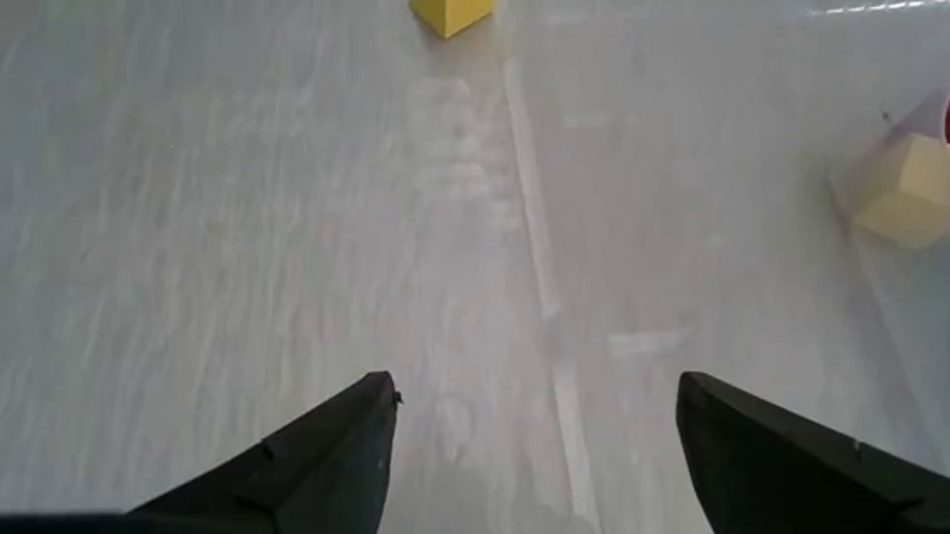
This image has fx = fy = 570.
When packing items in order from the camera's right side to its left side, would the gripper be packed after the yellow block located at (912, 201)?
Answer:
yes
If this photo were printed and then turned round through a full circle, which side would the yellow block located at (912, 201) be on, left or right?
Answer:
right
